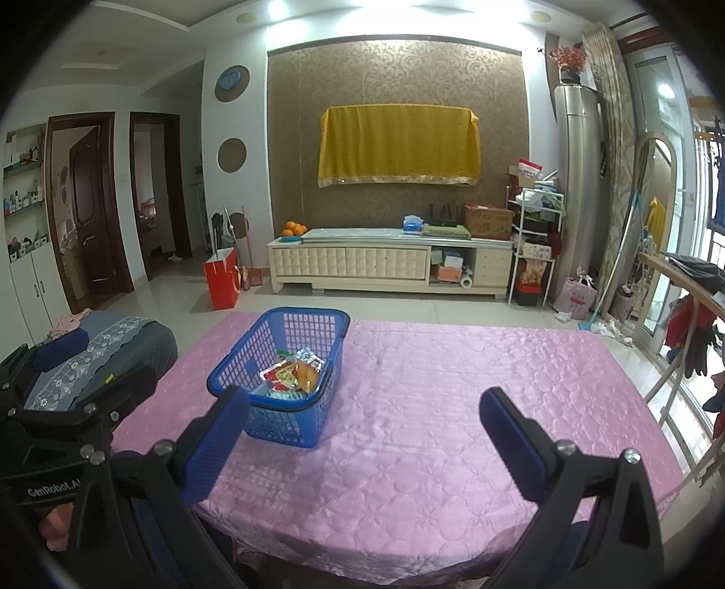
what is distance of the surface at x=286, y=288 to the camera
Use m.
2.09 m
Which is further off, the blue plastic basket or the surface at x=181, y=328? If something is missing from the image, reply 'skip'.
The surface at x=181, y=328
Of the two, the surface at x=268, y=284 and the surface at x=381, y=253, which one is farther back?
The surface at x=268, y=284
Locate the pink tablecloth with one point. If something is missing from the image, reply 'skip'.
x=431, y=385
